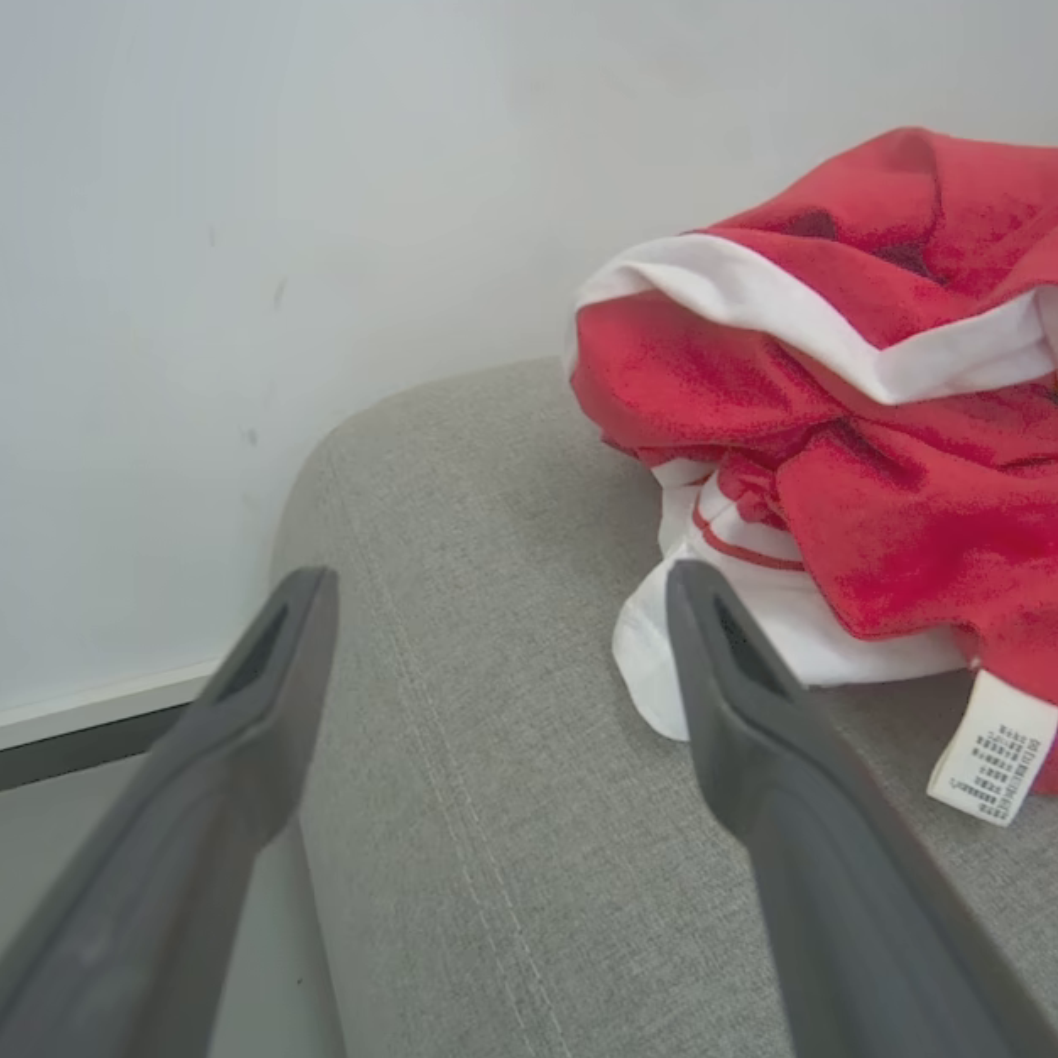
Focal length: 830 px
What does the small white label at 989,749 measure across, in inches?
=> About 0.7 in.
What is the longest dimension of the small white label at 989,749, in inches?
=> Somewhere around 1.1 in.
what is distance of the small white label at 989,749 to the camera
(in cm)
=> 17.0 cm or so.
